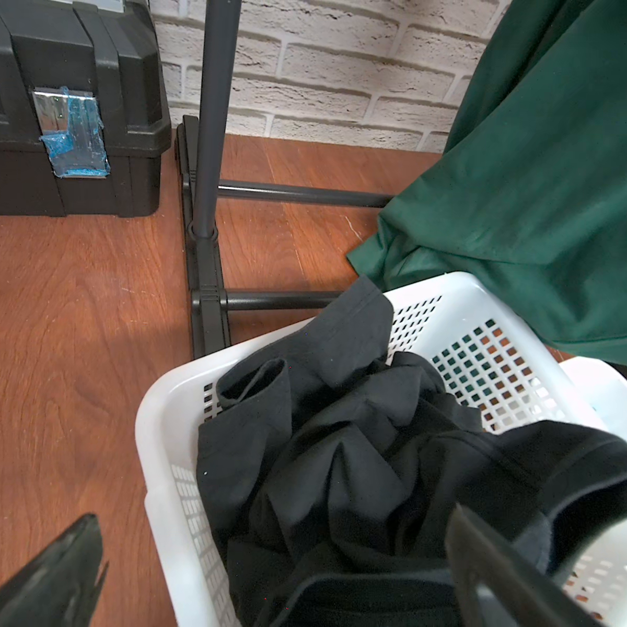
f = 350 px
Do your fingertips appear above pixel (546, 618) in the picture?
yes

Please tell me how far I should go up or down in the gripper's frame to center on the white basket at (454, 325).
0.081 m down

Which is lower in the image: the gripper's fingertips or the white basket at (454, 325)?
the gripper's fingertips

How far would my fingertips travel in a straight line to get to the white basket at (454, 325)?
approximately 0.335 m

